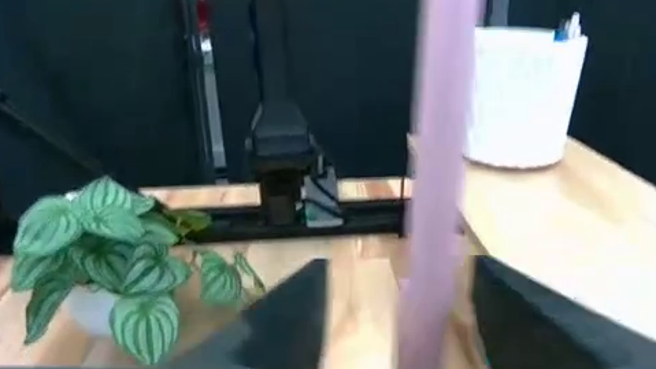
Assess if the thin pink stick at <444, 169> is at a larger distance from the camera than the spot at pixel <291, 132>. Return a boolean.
false
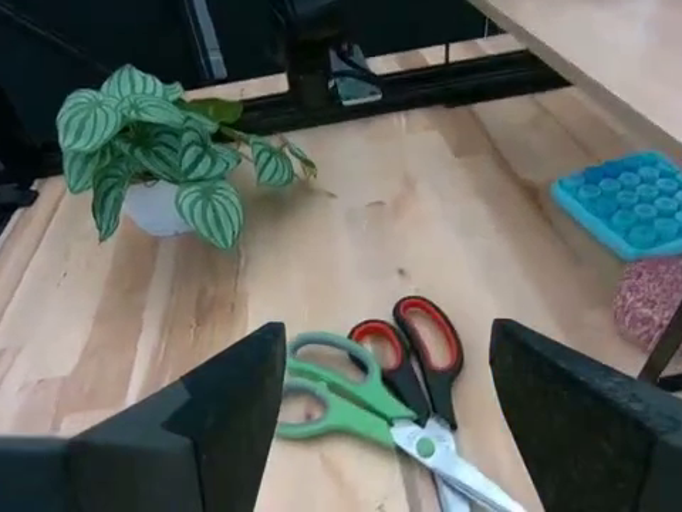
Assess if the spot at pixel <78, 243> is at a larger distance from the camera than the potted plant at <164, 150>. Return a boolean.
true
